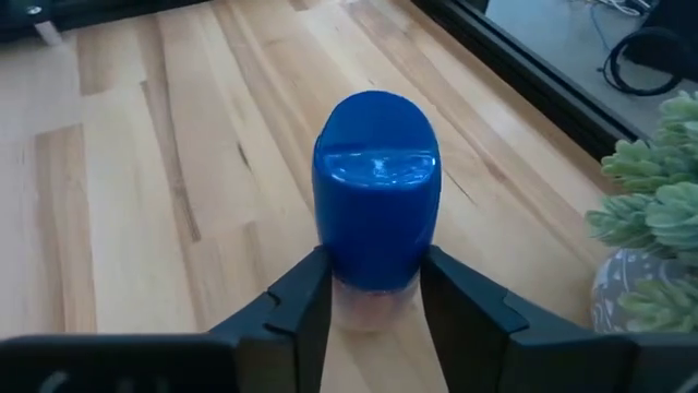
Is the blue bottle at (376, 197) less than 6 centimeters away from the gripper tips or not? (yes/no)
Yes.

